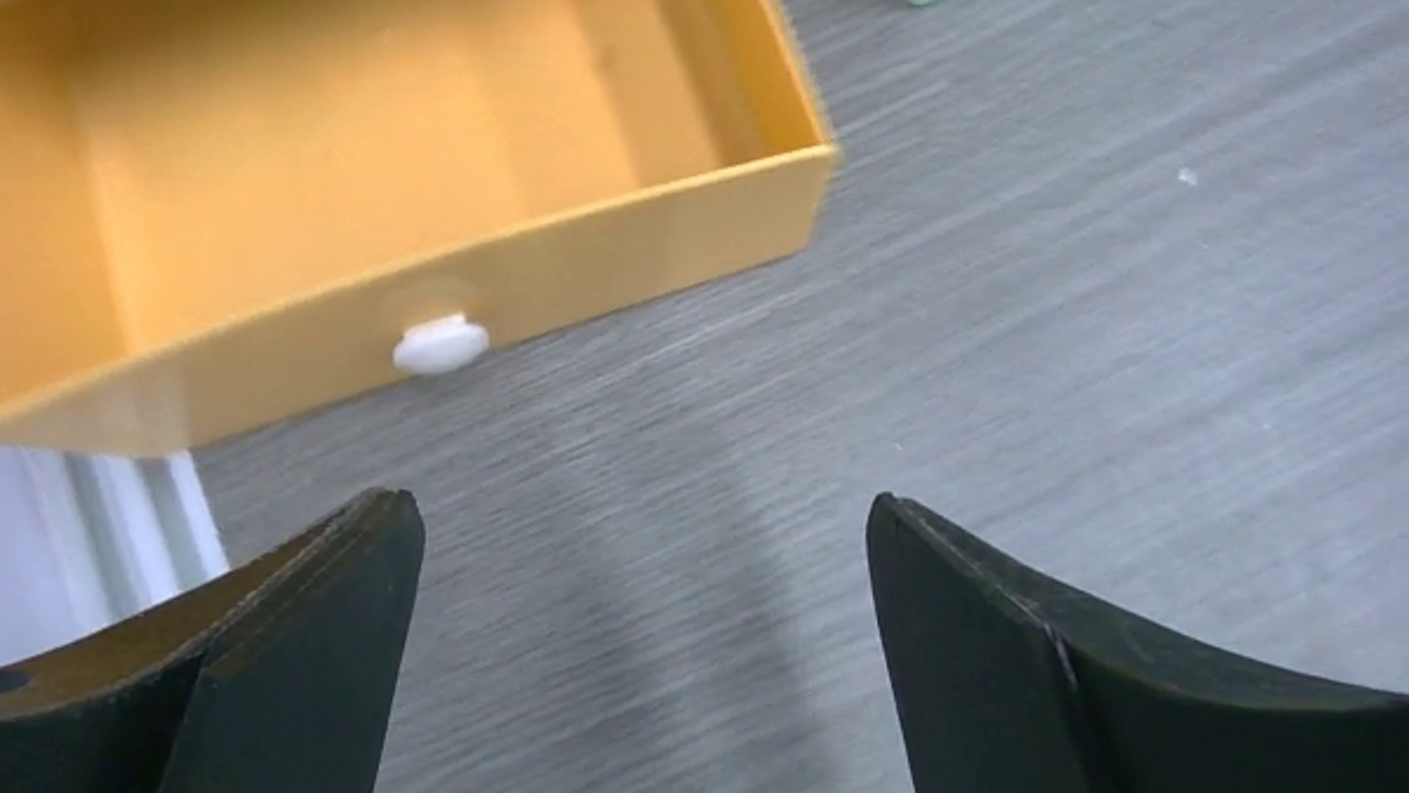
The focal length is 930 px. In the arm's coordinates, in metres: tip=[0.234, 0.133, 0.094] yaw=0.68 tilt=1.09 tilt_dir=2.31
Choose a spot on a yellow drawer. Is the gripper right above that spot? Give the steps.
Yellow drawer: at (490, 85)
Where the gripper would land: (683, 549)
Gap right in the picture ~ -0.053 m
Gap up in the picture ~ 0.127 m
Picture right, in the arm's axes = (cos(yaw), sin(yaw)) = (cos(0.68), sin(0.68)) = (0.778, 0.629)
Picture up, in the arm's axes = (-sin(yaw), cos(yaw)) = (-0.629, 0.778)
Move = gap right * picture right + gap up * picture up = -0.053 * (0.778, 0.629) + 0.127 * (-0.629, 0.778) = (-0.121, 0.065) m
Goal = tip + move = (0.234, 0.133) + (-0.121, 0.065) = (0.113, 0.198) m
Distance to move = sqrt((-0.121)**2 + 0.065**2) = 0.137 m
Lined up (within 0.02 m)? 0.137 >= 0.02, so no
